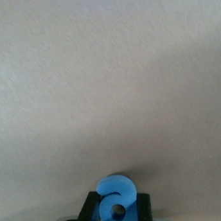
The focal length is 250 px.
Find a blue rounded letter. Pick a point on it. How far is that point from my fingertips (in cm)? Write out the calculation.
Where the fingertips would meet: pixel (118, 215), depth ≈ 16.4 cm
Blue rounded letter: pixel (116, 201), depth ≈ 14.9 cm
Forward = object depth - fingertip depth = 14.9 - 16.4 = -1.5 cm
Right of the fingertips ≈ 0.0 cm
Down from the fingertips ≈ -1.4 cm
Total distance = √(forward² + right² + down²) = √((-1.5)² + 0.0² + (-1.4)²) = 2.1 cm
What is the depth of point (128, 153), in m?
0.154
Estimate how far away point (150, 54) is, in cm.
14.3
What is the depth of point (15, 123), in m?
0.155
